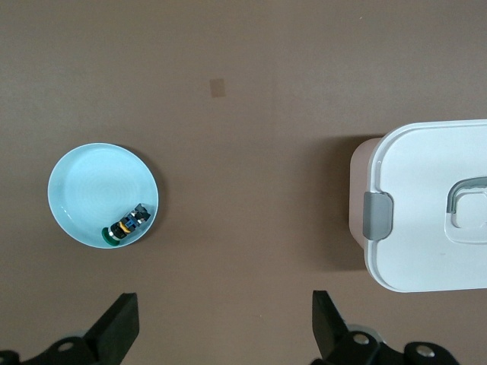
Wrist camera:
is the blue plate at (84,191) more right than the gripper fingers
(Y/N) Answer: N
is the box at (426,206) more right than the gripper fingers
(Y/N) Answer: Y
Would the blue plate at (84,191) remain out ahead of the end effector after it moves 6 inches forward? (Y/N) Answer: Y
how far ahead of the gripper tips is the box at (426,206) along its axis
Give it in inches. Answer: 8.8
